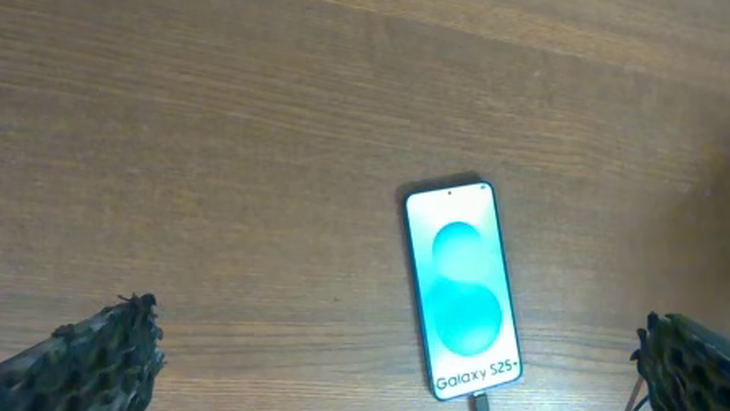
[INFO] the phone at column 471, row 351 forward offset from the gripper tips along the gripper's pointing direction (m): 0.22
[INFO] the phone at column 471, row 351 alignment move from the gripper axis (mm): 47 right, 242 down
